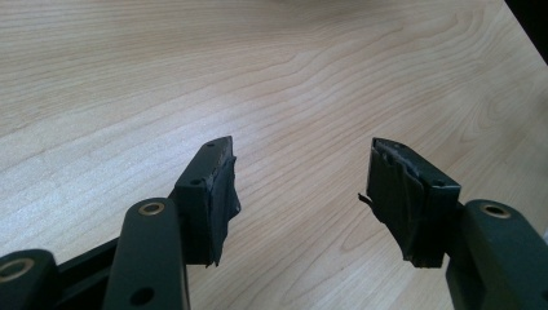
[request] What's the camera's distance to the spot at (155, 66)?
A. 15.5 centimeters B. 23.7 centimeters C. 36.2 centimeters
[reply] A
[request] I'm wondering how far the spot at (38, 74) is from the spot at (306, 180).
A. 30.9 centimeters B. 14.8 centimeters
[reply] B
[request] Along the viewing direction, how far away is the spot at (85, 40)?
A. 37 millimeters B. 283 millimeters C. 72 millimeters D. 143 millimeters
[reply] D
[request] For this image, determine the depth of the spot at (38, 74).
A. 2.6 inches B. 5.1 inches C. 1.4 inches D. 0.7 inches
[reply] B
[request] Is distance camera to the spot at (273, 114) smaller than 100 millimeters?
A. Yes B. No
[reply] B
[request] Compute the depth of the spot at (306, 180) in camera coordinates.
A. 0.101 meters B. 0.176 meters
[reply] B
